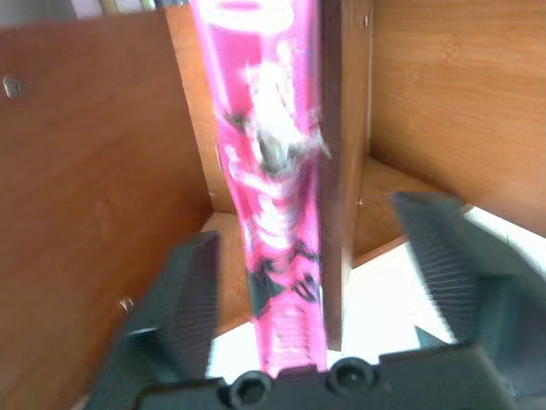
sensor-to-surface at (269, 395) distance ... 5.3 cm.
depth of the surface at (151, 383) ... 7.0 cm.
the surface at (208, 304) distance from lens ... 9.4 cm.
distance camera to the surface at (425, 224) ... 9.4 cm.
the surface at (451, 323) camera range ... 8.3 cm.
